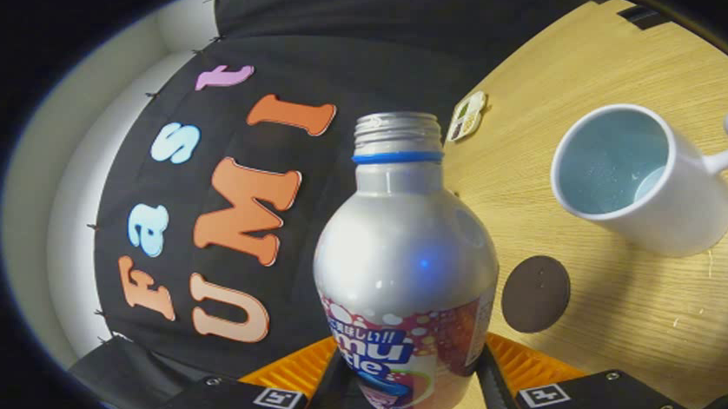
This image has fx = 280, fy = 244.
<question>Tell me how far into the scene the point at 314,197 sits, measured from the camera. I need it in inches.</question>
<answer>29.2</answer>
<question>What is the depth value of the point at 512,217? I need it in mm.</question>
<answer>281</answer>
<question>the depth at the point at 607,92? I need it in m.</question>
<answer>0.172</answer>
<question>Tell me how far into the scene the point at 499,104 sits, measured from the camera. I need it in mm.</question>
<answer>419</answer>
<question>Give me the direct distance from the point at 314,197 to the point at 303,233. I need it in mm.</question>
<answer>110</answer>
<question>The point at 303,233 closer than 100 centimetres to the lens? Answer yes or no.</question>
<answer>Yes.</answer>
